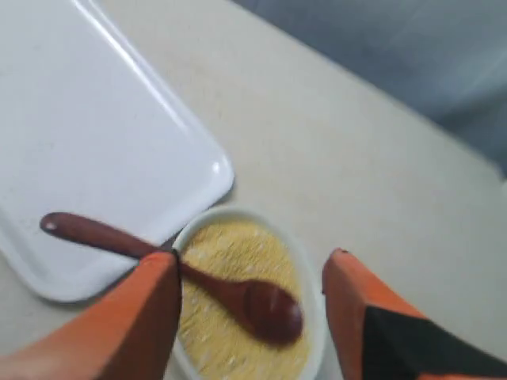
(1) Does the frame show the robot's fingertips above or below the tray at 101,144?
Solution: below
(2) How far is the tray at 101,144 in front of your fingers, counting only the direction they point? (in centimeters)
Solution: 19.6 cm
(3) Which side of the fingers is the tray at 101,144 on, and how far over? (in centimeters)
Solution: left: 12.1 cm
